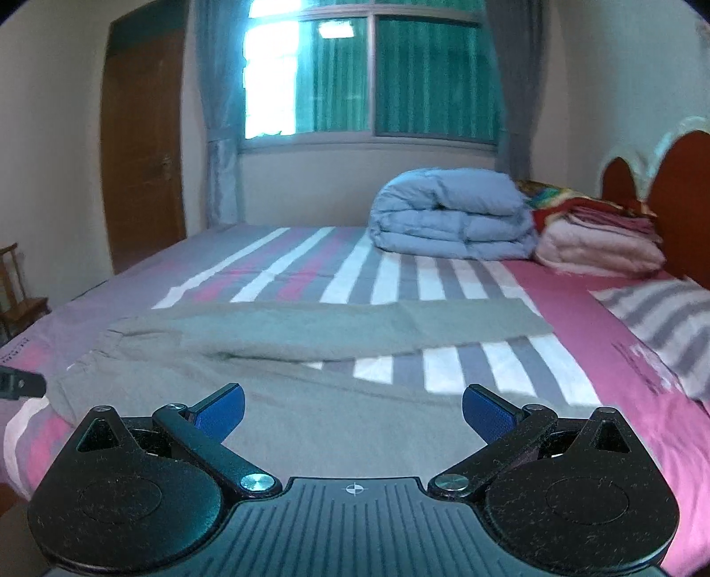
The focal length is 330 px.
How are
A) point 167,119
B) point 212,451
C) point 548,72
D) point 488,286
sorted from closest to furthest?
point 212,451 → point 488,286 → point 548,72 → point 167,119

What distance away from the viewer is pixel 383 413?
15.83 inches

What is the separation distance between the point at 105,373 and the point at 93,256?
8.390 feet

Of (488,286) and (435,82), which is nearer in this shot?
(488,286)

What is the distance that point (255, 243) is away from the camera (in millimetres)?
1226

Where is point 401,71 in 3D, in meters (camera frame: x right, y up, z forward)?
(0.259, 1.411, 1.615)

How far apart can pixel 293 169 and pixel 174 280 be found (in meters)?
1.222

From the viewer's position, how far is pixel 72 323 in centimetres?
60.0

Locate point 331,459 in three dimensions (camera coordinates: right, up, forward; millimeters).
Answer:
(-28, -160, 333)

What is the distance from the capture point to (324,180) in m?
1.826

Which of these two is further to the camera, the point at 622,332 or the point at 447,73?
the point at 447,73

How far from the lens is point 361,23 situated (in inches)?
58.02

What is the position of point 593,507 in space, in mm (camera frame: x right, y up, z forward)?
(43, -36, 41)

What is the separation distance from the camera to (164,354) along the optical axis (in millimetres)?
481

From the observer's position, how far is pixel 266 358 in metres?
0.499

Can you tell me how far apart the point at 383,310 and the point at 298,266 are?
356mm

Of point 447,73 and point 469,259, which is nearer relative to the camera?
point 469,259

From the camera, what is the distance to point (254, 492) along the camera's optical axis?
54 mm

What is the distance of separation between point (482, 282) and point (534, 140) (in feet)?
4.588

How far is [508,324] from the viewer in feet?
1.992

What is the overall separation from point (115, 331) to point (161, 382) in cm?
26.6

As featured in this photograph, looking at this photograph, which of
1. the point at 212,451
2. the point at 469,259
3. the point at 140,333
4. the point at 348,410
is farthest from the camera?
the point at 469,259

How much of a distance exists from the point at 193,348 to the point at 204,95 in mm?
1841
